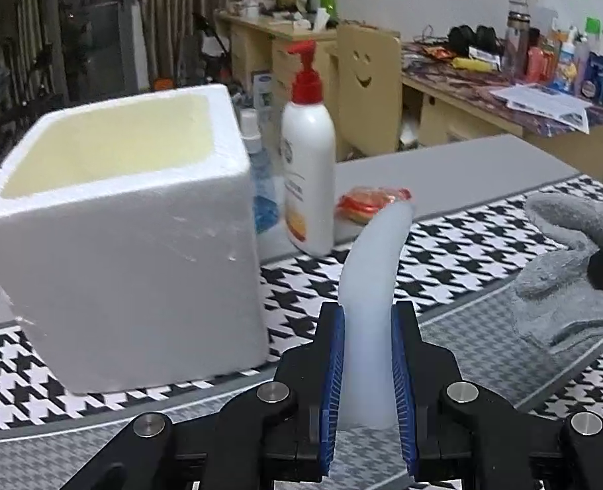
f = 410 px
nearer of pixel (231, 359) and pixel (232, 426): pixel (232, 426)
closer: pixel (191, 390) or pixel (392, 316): pixel (392, 316)
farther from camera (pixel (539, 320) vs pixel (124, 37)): pixel (124, 37)
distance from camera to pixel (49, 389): 268 mm
